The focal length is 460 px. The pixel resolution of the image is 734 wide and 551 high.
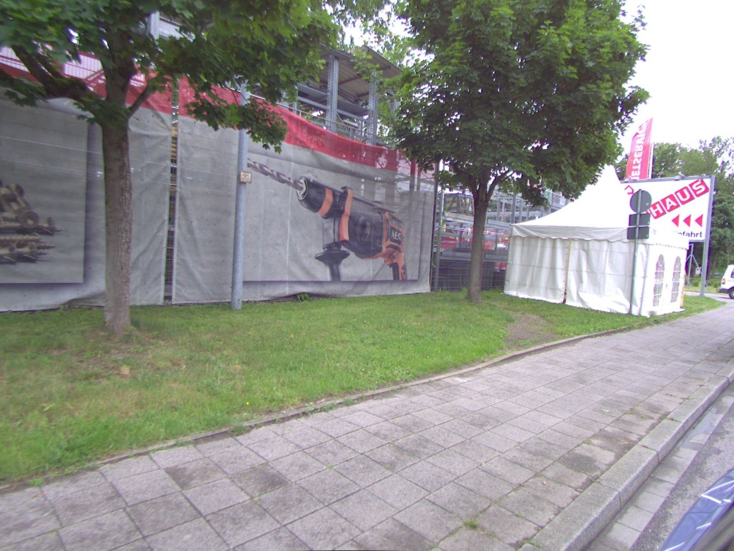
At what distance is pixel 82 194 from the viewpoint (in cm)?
705

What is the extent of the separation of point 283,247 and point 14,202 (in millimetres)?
4845

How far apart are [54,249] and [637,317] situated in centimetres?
1238

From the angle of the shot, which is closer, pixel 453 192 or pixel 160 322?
pixel 160 322

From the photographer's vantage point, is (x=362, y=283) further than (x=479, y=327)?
Yes

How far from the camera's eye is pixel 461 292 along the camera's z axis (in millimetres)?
14067

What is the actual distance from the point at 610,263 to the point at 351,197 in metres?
7.62

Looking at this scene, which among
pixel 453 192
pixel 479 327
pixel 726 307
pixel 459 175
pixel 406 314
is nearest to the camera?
pixel 479 327

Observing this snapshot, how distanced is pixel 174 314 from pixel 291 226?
3526 mm

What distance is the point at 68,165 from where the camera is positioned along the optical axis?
6871 mm

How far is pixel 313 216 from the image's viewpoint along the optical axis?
1044 centimetres

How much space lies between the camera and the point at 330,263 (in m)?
10.9

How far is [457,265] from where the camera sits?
1501cm

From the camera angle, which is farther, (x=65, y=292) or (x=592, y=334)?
(x=592, y=334)

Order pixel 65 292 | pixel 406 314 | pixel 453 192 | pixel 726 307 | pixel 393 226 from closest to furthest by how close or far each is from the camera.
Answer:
pixel 65 292 → pixel 406 314 → pixel 393 226 → pixel 453 192 → pixel 726 307

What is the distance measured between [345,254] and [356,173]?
76.9 inches

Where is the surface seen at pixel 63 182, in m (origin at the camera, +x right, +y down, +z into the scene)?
(-4.71, -1.39, 6.86)

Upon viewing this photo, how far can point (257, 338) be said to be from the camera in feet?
20.3

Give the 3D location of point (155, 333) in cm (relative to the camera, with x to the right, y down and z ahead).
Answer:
(-269, 71, 568)

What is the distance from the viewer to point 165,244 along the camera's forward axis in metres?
9.24

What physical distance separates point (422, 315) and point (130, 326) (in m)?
5.29

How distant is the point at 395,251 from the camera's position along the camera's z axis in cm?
1264

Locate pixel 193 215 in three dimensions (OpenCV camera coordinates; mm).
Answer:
(-3245, -1091, 8387)
